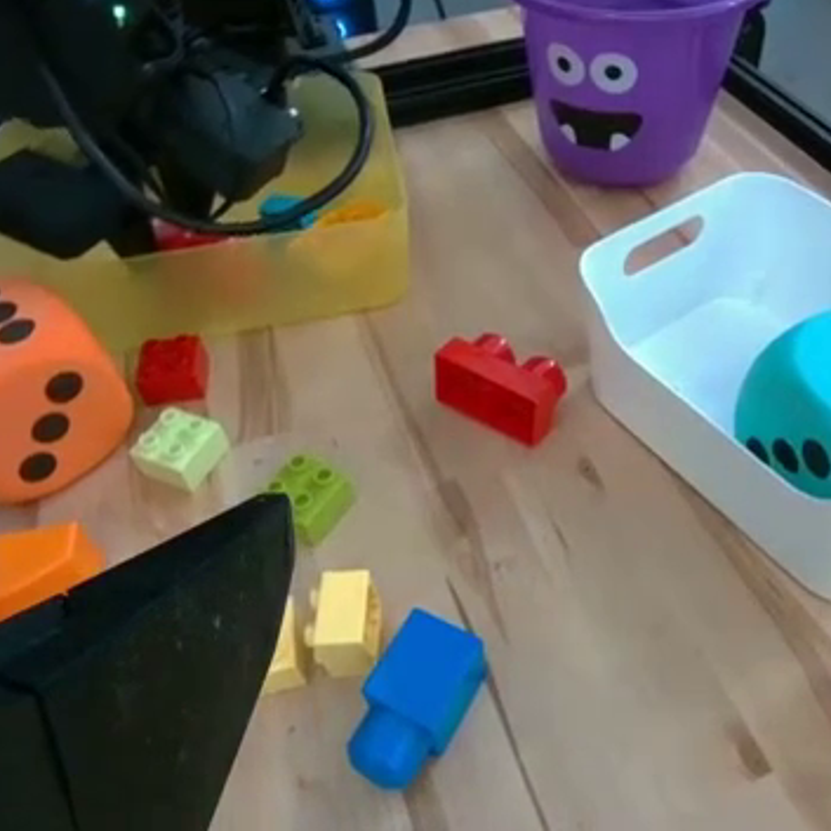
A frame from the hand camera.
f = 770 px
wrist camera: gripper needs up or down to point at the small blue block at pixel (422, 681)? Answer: down
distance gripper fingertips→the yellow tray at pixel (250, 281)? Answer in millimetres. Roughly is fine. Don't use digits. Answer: three hundred sixty-seven millimetres
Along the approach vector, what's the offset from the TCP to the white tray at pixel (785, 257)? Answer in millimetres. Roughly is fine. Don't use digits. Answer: three hundred thirty-nine millimetres
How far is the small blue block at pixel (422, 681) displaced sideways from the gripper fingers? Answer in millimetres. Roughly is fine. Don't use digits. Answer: forty-six millimetres to the left
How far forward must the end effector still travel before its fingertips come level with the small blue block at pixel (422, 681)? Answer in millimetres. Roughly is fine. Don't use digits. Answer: one hundred thirty-one millimetres
